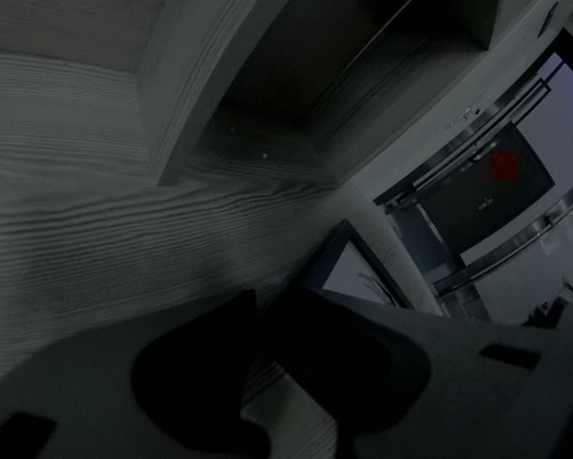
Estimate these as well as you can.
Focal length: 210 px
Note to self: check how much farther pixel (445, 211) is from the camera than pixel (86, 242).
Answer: 2.300 m.
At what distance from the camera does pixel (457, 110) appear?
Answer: The camera is 0.887 m from pixel (457, 110).
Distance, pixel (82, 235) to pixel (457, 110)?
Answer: roughly 1.473 m
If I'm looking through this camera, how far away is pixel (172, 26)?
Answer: Its depth is about 0.086 m.
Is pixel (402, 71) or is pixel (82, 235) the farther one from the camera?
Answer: pixel (402, 71)
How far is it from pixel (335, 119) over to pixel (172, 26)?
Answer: approx 0.256 m
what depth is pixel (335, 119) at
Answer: The camera is 0.291 m from pixel (335, 119).
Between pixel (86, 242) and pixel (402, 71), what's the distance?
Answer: Roughly 0.355 m in a straight line.
